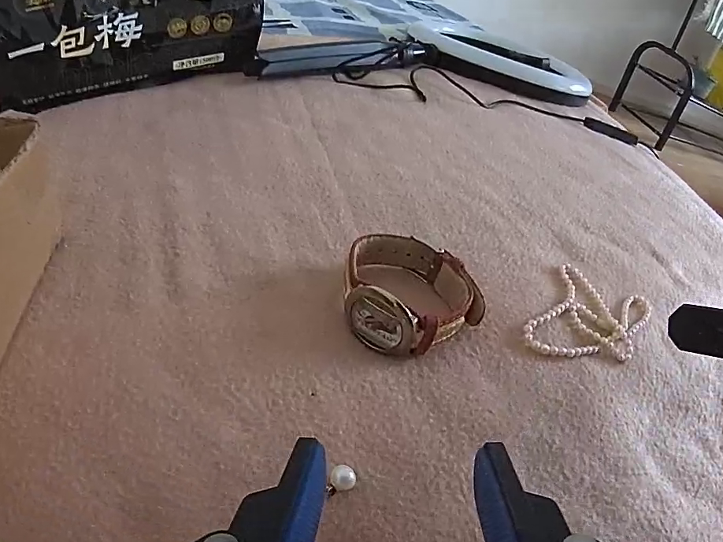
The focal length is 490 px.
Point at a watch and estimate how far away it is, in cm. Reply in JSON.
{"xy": [383, 322], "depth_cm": 19.3}
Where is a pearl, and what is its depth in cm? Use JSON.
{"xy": [343, 479], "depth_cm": 15.2}
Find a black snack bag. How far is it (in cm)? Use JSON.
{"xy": [120, 2], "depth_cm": 26.5}
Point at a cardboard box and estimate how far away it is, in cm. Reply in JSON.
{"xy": [20, 223], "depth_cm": 14.4}
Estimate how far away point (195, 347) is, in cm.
17.6
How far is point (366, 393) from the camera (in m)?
0.181
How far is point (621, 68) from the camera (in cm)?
184.0
